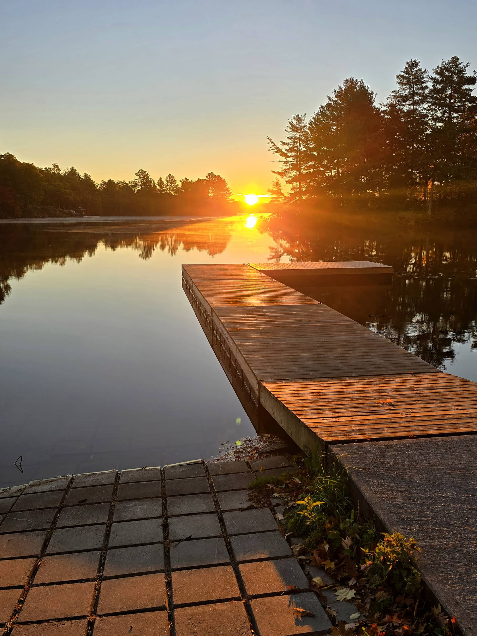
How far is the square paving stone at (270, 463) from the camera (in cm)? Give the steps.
Endpoints: (251, 467), (289, 461)
True span ≈ 25.6 cm
Span in the image = √((289 − 251)² + (467 − 461)²) = 38 px
Focal length ≈ 490 px
Distance from the camera = focal length × true span ÷ span in the image = 490 × 25.6 ÷ 38 = 330.1 cm
